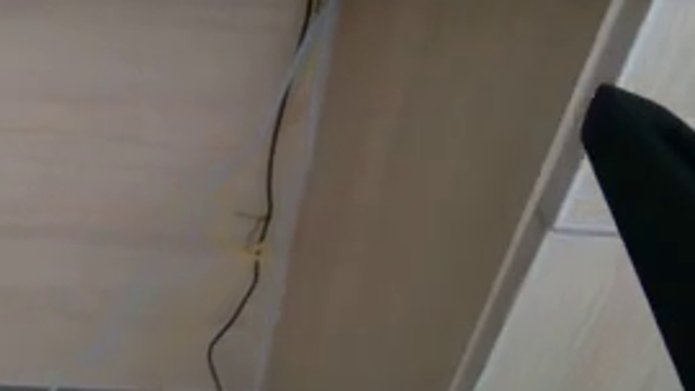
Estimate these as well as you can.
### closer one? point (407, 111) / point (356, 86)
point (407, 111)

### What's the distance between point (366, 93) and point (261, 268)? A rough figure will do. Spell it out.
thirty-nine centimetres

### So how far away from us is point (366, 93) in this picture? A rough figure will do. Spell it out.
seventy-four centimetres

